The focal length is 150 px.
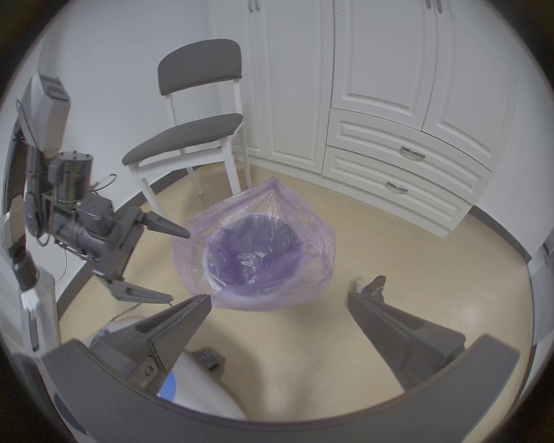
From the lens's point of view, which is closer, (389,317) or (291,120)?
(389,317)

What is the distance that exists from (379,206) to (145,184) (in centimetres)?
106.2

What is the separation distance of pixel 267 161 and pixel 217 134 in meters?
0.72

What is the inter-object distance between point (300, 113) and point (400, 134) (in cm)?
47.4

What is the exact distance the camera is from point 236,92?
0.52 metres

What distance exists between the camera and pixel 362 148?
0.59 meters

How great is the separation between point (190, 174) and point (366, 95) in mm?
958

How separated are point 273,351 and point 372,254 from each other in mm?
514

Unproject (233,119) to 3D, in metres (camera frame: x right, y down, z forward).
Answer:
(-0.148, -0.348, 0.435)

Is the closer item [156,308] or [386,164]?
[156,308]

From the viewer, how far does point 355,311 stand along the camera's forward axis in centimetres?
8.0

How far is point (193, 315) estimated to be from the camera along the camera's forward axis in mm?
61

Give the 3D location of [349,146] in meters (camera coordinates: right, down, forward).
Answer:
(0.343, -0.357, 0.618)

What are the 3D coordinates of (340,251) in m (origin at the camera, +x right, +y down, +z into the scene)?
(0.255, 0.119, 0.574)

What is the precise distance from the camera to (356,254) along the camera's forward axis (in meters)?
0.56

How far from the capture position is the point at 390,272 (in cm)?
48.5

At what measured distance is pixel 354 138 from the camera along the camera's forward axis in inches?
22.93

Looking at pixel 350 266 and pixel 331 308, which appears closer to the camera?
pixel 331 308

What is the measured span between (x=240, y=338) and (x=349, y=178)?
2.768 feet

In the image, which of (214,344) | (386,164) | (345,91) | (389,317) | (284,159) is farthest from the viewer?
(284,159)

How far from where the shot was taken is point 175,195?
0.92m

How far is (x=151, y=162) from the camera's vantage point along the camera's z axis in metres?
0.36

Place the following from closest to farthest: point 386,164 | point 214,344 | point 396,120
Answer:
point 214,344 < point 396,120 < point 386,164
